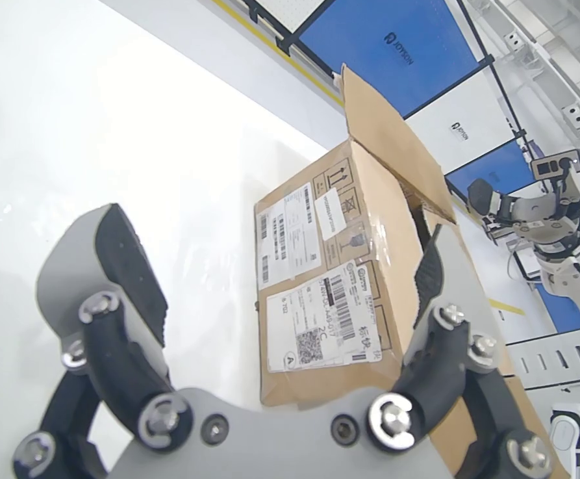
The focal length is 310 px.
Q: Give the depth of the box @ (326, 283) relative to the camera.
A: Approx. 0.303 m.
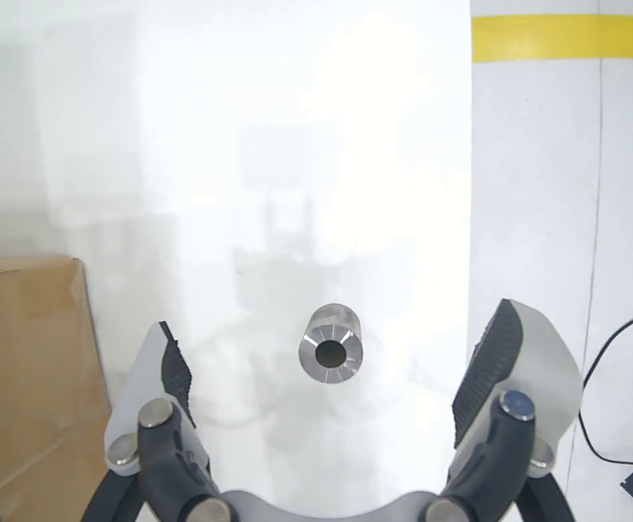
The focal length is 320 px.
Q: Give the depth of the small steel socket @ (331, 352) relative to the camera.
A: Approx. 0.187 m.
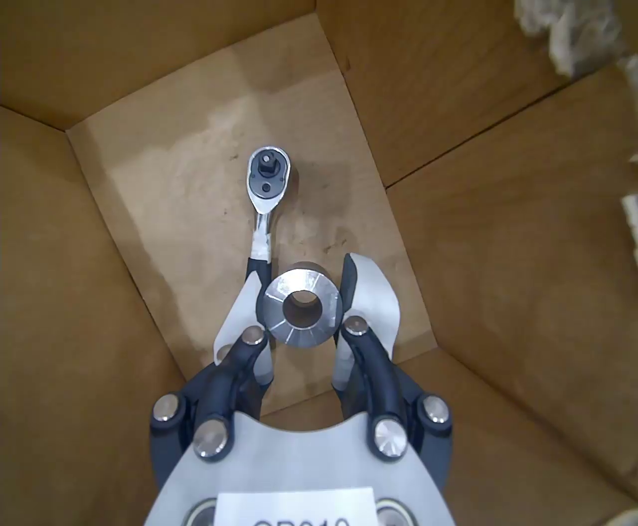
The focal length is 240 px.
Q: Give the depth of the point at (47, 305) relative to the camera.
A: Approx. 0.120 m.
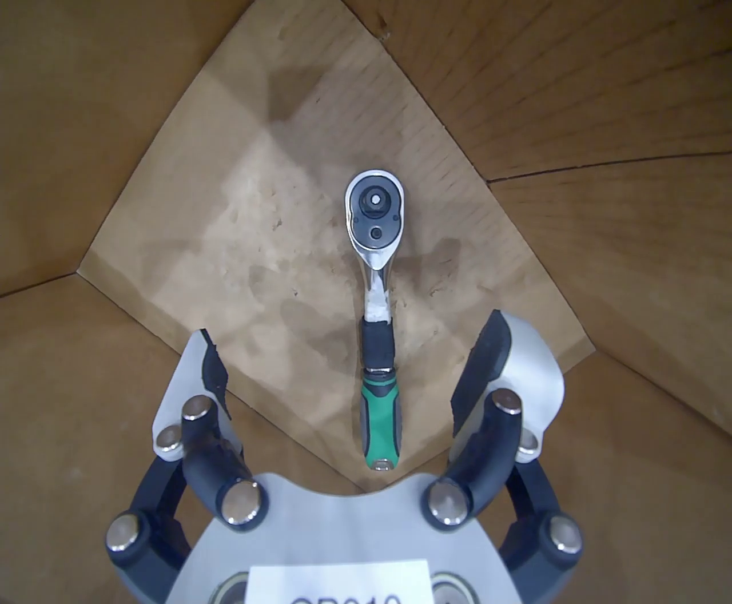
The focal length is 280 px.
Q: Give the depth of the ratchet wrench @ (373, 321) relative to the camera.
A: Approx. 0.170 m.
